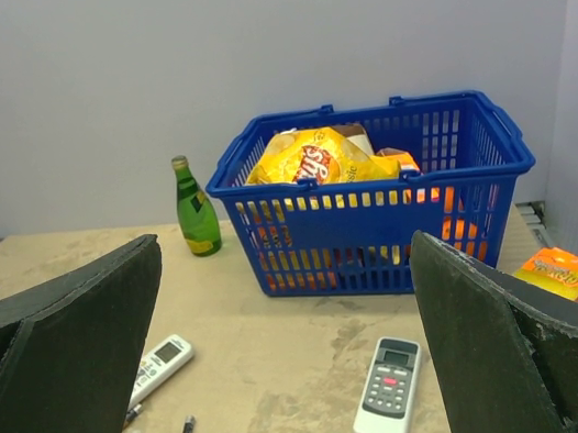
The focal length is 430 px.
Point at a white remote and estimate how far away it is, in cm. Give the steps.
Location: (385, 411)
Edges: (365, 388), (414, 398)
Span in the image = √((414 − 365)² + (398 − 388)²) = 50 px
Physical span ≈ 5.2 cm
Depth = focal length × physical span / span in the image = 430 × 5.2 / 50 = 44.7 cm
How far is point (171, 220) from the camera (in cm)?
93.0
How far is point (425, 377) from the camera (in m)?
0.492
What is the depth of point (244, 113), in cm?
79.5
